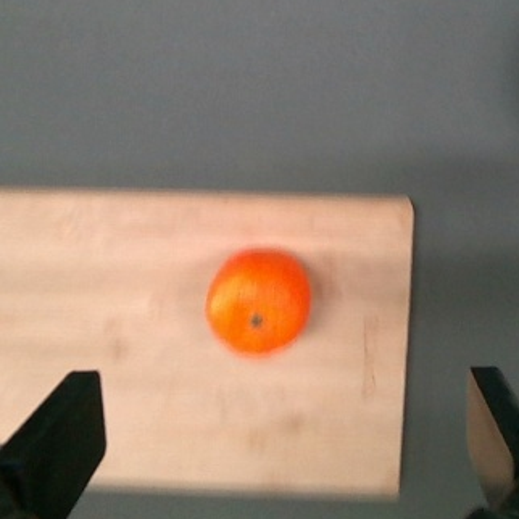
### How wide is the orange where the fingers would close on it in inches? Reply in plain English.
Around 3 inches, I'd say.

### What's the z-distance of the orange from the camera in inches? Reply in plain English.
Depth: 15 inches.

